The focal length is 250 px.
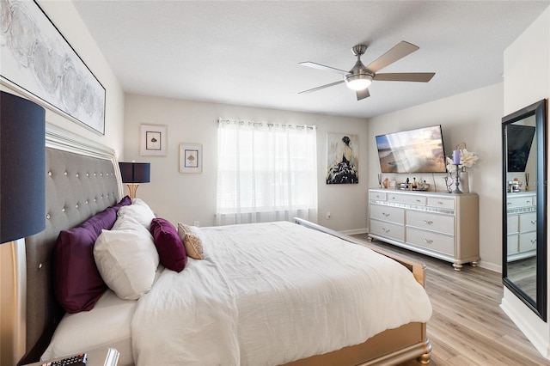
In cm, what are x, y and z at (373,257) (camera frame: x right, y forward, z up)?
(73, 184, -55)

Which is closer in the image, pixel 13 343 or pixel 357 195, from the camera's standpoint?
pixel 13 343

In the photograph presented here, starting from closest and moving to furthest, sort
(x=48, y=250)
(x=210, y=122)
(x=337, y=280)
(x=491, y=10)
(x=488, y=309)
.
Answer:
(x=48, y=250) < (x=337, y=280) < (x=491, y=10) < (x=488, y=309) < (x=210, y=122)

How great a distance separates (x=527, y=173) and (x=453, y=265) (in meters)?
1.87

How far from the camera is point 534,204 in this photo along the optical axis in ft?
6.72

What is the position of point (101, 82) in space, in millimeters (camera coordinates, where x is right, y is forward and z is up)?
(-1753, 2508, 1022)

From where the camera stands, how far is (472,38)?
2219 mm

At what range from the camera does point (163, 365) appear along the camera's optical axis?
1.06 metres

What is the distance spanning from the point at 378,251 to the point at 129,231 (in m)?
1.85

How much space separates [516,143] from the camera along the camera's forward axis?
7.62 feet

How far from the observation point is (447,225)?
3.54m

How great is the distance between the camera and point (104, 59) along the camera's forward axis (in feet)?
8.57

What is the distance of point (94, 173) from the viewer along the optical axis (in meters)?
1.86

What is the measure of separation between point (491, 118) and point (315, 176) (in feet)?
9.08

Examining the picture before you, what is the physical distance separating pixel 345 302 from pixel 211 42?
240 centimetres

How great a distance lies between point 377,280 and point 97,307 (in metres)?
1.56

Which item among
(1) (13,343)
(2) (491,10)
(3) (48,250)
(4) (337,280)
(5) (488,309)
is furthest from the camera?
(5) (488,309)

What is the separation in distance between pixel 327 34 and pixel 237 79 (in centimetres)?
139

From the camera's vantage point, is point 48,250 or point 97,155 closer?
point 48,250

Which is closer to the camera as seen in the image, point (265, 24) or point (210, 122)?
point (265, 24)

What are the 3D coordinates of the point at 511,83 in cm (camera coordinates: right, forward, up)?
(222, 232, 93)

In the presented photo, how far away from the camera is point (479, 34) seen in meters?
2.16

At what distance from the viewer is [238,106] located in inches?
173
